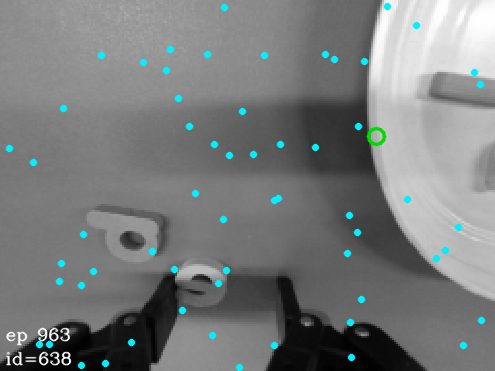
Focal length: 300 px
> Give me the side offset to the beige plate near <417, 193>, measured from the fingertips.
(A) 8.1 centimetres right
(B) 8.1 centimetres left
(A) 8.1 centimetres right
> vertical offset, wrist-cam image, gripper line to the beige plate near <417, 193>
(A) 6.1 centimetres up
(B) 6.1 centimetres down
(A) 6.1 centimetres up
